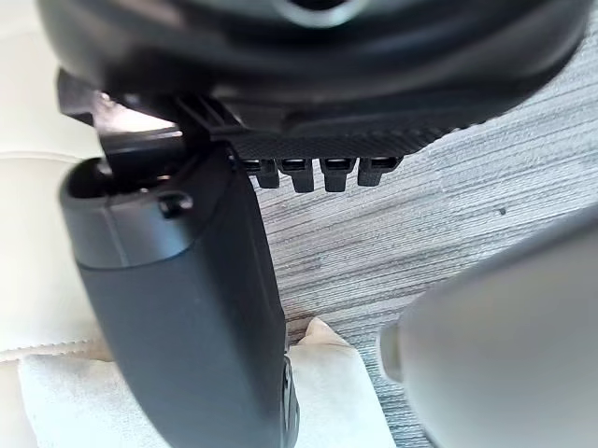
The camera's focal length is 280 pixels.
What depth does the camera see the point at (448, 289) at? I need it in inches. Roughly 3.2 inches.
How far apart, point to point, are the point at (13, 207) and the point at (583, 78)? I need it in inches. Roughly 28.4 inches.
Looking at this photo, what's the depth of the point at (320, 154)? I need it in inches. Roughly 3.5 inches.
